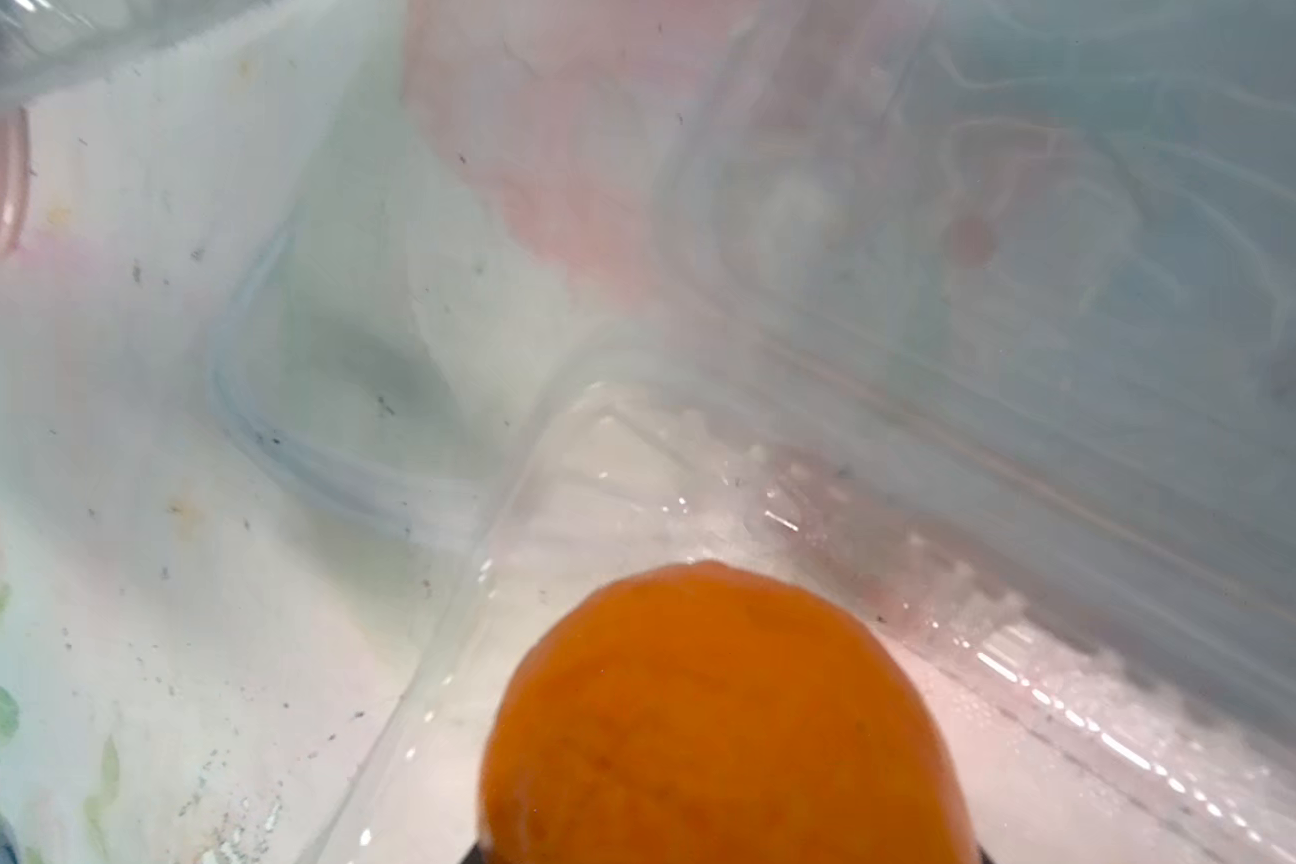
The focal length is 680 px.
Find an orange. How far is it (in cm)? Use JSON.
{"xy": [731, 839], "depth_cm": 6.2}
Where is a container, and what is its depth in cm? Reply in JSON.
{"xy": [1145, 355], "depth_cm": 10.7}
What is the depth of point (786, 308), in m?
0.13
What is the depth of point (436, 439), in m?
0.18
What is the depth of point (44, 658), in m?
0.31
